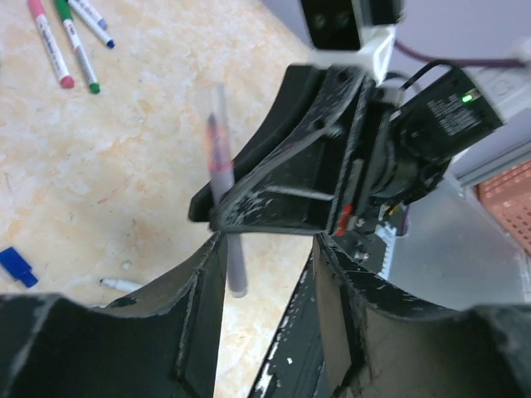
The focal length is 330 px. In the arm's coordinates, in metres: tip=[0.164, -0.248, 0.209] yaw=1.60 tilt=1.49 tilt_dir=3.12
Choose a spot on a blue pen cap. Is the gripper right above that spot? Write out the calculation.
Blue pen cap: pixel (12, 260)
Going straight down, the gripper lands at: (240, 266)
Offset right in the image ≈ -0.128 m
Offset up in the image ≈ 0.030 m
Image right, in the arm's axes = (cos(yaw), sin(yaw)) = (cos(1.60), sin(1.60)) = (-0.029, 1.000)
Image up, in the arm's axes = (-sin(yaw), cos(yaw)) = (-1.000, -0.029)
Move = offset right × image right + offset up × image up = -0.128 × (-0.029, 1.000) + 0.030 × (-1.000, -0.029) = (-0.026, -0.129) m
New position = tip + move = (0.164, -0.248) + (-0.026, -0.129) = (0.138, -0.377) m
Length of the move = √((-0.026)² + (-0.129)²) = 0.132 m
Lined up (within 0.02 m)? 0.132 ≥ 0.02, so no
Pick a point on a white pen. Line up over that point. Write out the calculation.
White pen: pixel (96, 29)
Going straight down, the gripper lands at: (240, 266)
Offset right in the image ≈ -0.155 m
Offset up in the image ≈ 0.321 m
Image right, in the arm's axes = (cos(yaw), sin(yaw)) = (cos(1.60), sin(1.60)) = (-0.029, 1.000)
Image up, in the arm's axes = (-sin(yaw), cos(yaw)) = (-1.000, -0.029)
Move = offset right × image right + offset up × image up = -0.155 × (-0.029, 1.000) + 0.321 × (-1.000, -0.029) = (-0.317, -0.164) m
New position = tip + move = (0.164, -0.248) + (-0.317, -0.164) = (-0.153, -0.412) m
Length of the move = √((-0.317)² + (-0.164)²) = 0.357 m
Lined up before moving (within 0.02 m)? 0.357 ≥ 0.02, so no
